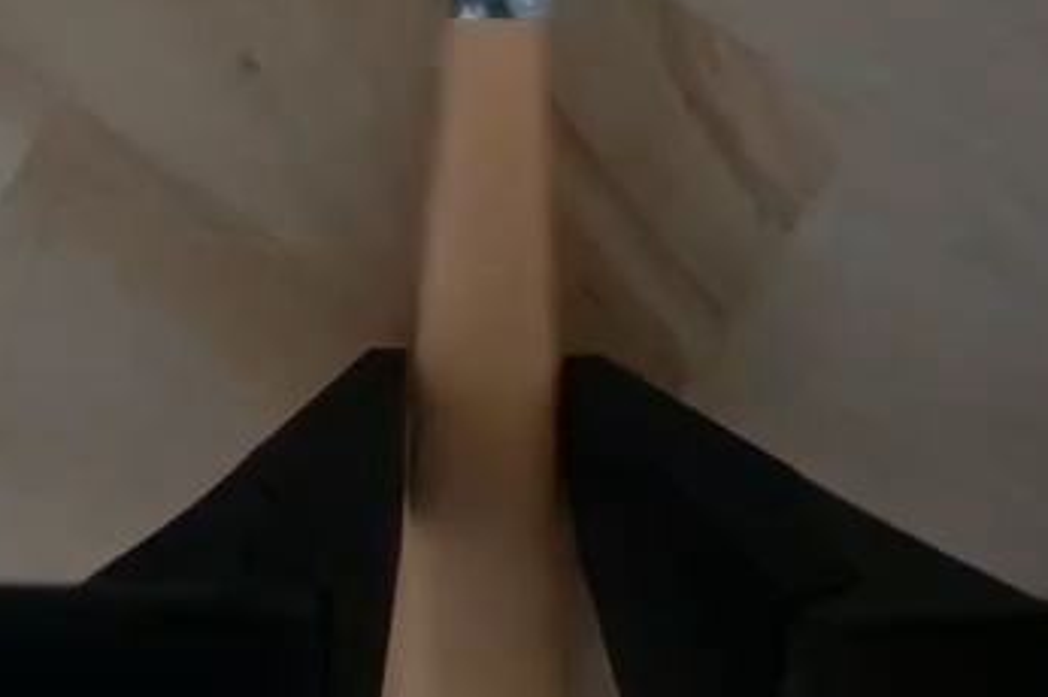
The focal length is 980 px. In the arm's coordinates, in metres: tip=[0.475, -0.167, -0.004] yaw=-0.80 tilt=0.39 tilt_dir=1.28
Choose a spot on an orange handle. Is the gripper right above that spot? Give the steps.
Orange handle: pixel (477, 665)
Where the gripper would land: (502, 404)
Gap right in the image ≈ -0.002 m
Gap up in the image ≈ -0.025 m
Image right, in the arm's axes = (cos(yaw), sin(yaw)) = (cos(-0.80), sin(-0.80)) = (0.697, -0.717)
Image up, in the arm's axes = (-sin(yaw), cos(yaw)) = (0.717, 0.697)
Move = gap right × image right + gap up × image up = -0.002 × (0.697, -0.717) + (-0.025) × (0.717, 0.697) = (-0.019, -0.016) m
Goal = tip + move = (0.475, -0.167) + (-0.019, -0.016) = (0.456, -0.183) m
Distance to move = √((-0.019)² + (-0.016)²) = 0.025 m
Lined up (within 0.02 m)? 0.025 ≥ 0.02, so no
